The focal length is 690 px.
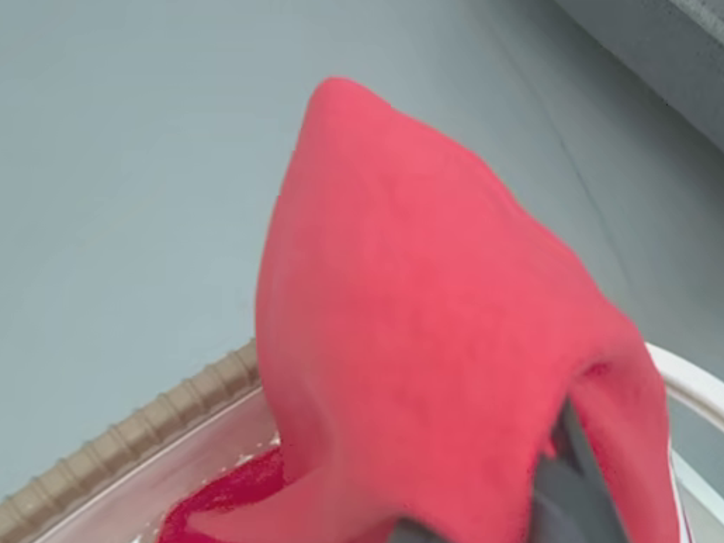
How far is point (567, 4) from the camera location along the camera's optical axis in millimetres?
417

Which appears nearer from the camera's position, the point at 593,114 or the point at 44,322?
the point at 44,322

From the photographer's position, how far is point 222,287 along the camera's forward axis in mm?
378

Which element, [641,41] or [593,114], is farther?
[593,114]

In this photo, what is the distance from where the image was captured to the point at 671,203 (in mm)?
408

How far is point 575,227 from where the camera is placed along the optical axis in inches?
15.73

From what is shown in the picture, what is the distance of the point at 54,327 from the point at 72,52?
0.170 m

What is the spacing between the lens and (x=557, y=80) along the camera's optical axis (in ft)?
1.477

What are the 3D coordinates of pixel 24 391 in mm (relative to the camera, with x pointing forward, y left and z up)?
(351, 151, -56)

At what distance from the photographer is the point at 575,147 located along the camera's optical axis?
42.7 centimetres

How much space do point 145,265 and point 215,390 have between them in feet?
0.685

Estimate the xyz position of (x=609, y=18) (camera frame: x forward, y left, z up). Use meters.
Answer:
(0.384, -0.141, 0.147)

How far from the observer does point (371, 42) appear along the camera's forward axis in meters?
0.458

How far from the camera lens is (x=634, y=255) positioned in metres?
0.392

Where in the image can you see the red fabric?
(415, 312)

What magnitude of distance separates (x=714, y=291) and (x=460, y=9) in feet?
0.836

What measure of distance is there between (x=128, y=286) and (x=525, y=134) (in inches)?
9.53
